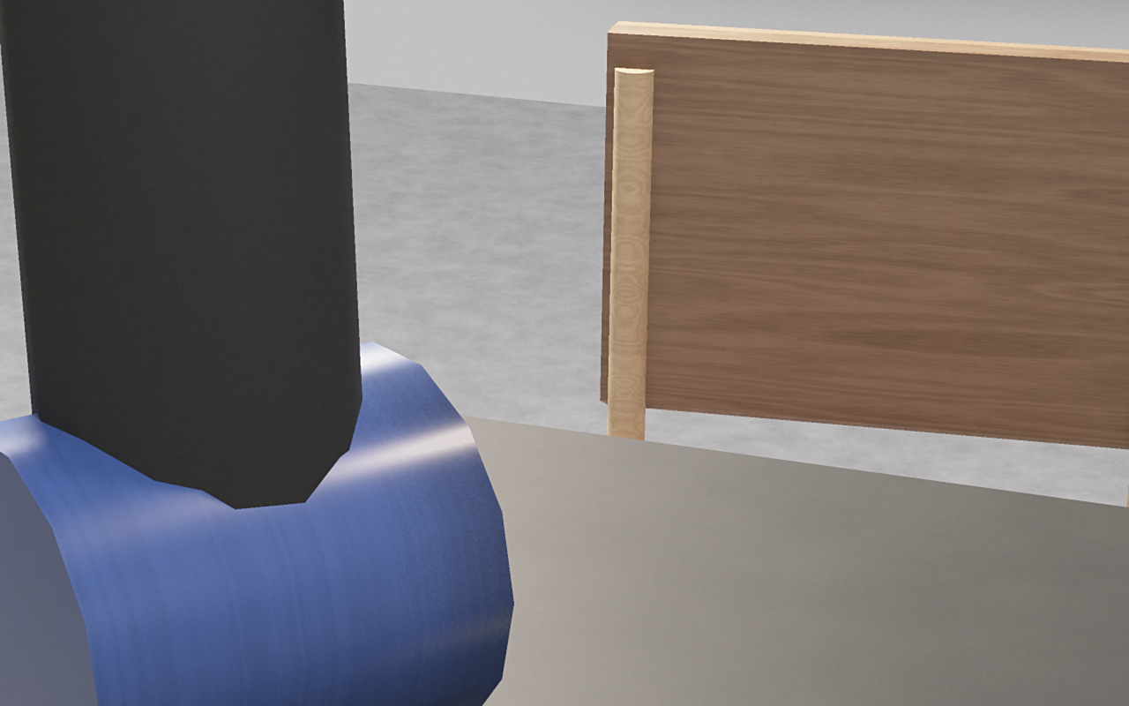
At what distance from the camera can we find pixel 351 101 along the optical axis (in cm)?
518.1

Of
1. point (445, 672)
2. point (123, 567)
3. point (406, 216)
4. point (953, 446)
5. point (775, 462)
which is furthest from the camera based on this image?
point (406, 216)

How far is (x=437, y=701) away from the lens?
63.6cm

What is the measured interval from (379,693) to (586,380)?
2964mm

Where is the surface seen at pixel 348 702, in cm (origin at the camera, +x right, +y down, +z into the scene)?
(-5.3, 8.6, 61.5)

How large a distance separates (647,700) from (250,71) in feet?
1.429

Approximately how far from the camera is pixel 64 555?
1.870ft

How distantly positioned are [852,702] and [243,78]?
46.1cm

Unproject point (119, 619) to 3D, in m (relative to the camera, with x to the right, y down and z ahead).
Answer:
(-0.101, 0.061, 0.571)

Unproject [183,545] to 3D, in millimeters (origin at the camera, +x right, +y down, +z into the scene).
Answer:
(-89, 45, 585)

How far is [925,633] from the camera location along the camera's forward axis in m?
1.006

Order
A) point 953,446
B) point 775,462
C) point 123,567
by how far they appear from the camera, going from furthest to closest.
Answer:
point 953,446 > point 775,462 > point 123,567

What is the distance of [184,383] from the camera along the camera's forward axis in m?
0.586

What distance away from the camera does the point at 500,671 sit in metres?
0.644

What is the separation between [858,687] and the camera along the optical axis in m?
0.959

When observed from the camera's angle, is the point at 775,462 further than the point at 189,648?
Yes

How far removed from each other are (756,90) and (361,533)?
1.182 meters

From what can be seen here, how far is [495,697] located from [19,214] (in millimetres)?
398

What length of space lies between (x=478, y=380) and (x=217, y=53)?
301.3 centimetres

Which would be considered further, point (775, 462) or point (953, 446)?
point (953, 446)

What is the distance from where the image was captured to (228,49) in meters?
0.568

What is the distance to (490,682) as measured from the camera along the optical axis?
2.113 feet
